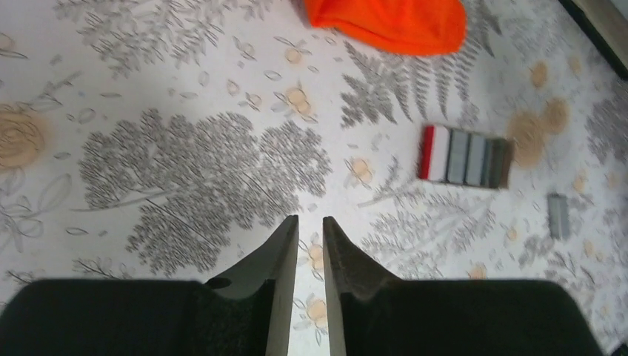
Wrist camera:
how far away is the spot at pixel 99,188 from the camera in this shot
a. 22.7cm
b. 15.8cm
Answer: b. 15.8cm
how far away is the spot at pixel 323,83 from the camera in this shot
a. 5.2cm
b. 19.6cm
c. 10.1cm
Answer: b. 19.6cm
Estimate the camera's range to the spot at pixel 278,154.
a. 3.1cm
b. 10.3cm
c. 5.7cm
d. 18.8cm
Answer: d. 18.8cm
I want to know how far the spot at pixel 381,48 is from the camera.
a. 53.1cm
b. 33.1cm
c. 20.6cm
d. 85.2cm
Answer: c. 20.6cm
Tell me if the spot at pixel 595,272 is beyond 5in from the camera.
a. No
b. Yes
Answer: b. Yes
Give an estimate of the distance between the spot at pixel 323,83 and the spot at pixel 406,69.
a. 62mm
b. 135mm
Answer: a. 62mm
